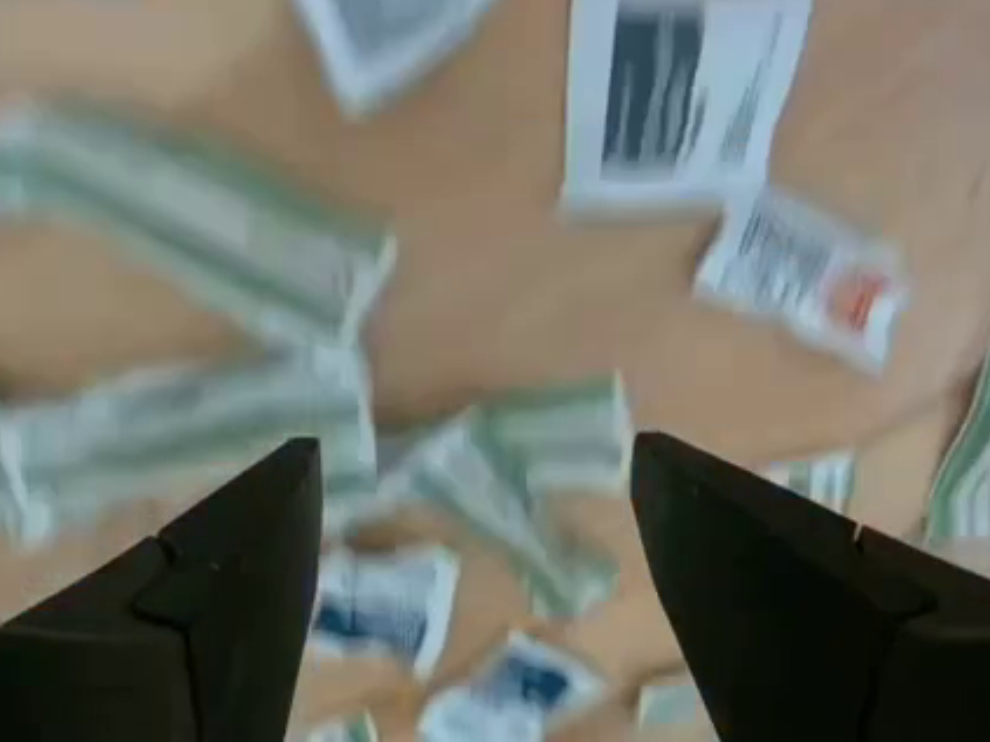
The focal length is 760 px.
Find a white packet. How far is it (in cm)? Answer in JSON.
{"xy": [794, 270], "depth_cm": 19.6}
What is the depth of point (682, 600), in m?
0.090
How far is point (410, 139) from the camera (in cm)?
17.1
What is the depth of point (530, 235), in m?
0.184
